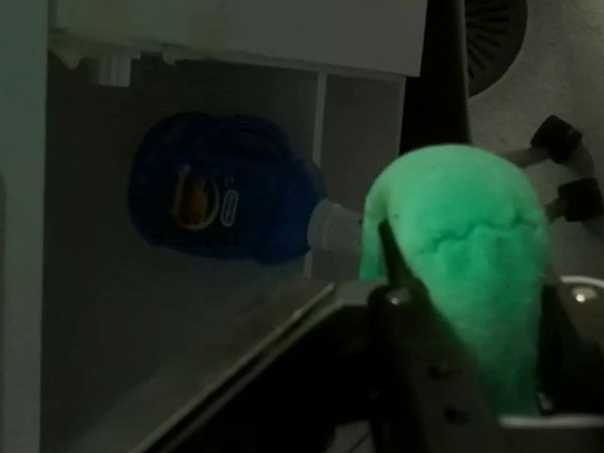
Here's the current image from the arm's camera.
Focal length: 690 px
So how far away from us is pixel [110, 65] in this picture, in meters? Approximately 0.232 metres.
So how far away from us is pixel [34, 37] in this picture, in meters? Approximately 0.187 metres.
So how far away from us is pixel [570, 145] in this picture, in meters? Approximately 0.890 metres.
